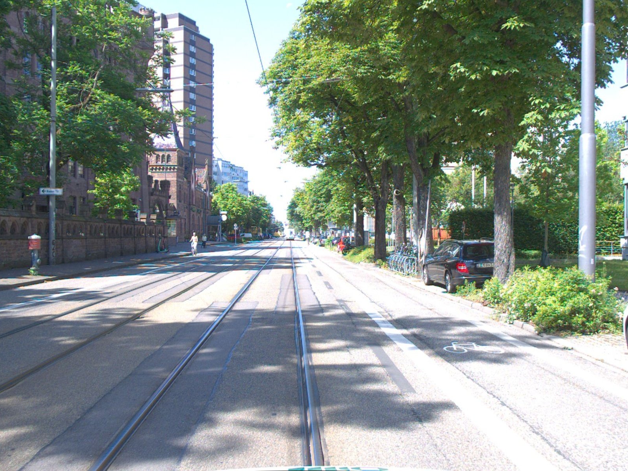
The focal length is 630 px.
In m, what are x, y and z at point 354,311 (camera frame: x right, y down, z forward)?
(0.78, 1.42, 12.36)

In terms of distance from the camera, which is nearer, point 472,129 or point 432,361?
point 432,361

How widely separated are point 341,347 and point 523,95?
8319 millimetres

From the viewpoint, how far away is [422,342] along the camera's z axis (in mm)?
9252

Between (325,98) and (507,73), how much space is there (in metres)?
17.8

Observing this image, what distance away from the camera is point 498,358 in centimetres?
805

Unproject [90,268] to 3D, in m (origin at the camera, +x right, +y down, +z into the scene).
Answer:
(-9.61, 1.36, 27.13)

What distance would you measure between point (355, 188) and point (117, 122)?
17466 millimetres

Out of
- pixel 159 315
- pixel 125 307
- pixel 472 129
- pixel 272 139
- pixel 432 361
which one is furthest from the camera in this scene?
pixel 272 139

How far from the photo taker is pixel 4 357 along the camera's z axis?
25.3 feet

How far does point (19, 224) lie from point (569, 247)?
3003 centimetres

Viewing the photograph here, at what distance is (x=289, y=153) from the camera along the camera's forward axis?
38275mm

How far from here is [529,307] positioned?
1163cm

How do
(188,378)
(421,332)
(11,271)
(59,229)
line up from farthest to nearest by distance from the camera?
(59,229) → (11,271) → (421,332) → (188,378)

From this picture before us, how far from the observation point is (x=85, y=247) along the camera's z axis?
33.3 m

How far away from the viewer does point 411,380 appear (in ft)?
21.1

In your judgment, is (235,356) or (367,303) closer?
(235,356)

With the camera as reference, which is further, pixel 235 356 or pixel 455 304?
pixel 455 304

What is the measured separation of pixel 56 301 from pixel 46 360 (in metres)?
7.33

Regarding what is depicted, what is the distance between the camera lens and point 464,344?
909cm

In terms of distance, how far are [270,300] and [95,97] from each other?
24857 mm

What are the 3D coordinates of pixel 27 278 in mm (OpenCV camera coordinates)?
(-9456, 1363, 20809)

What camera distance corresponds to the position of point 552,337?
10071 millimetres
